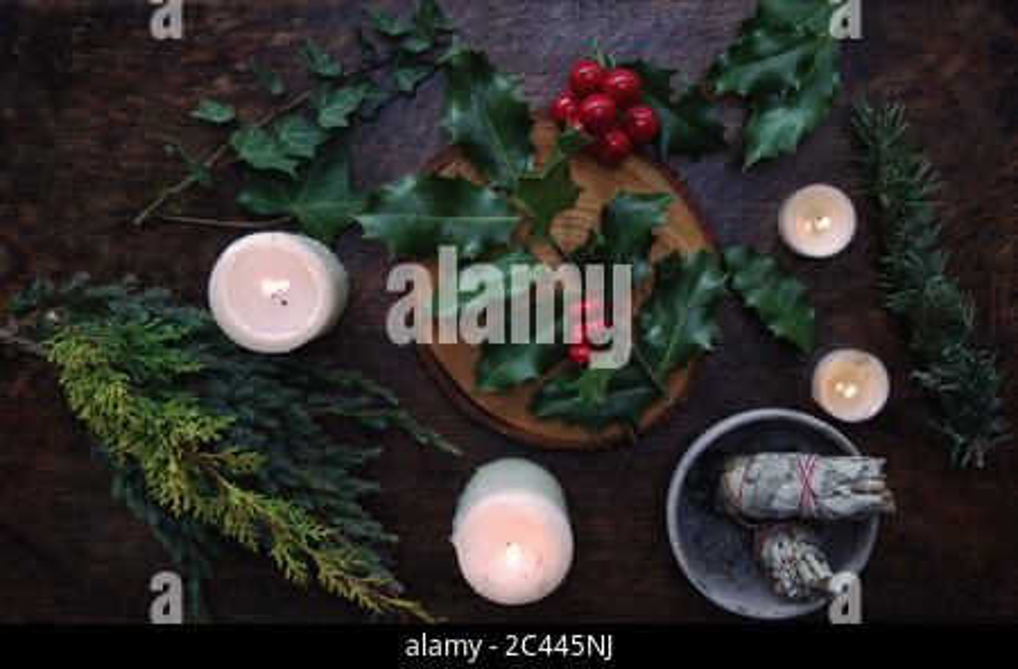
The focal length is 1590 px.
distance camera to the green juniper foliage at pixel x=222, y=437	31.2 in.
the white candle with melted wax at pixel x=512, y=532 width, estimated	2.2 in.
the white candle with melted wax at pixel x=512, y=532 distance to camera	30.3 in.
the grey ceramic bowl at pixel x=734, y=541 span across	4.2 in.
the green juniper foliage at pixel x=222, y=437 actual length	10.1 in.
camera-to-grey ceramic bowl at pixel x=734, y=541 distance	32.4 in.
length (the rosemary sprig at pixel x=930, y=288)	7.6 in.
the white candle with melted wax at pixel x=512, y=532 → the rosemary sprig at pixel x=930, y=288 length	9.9 in.
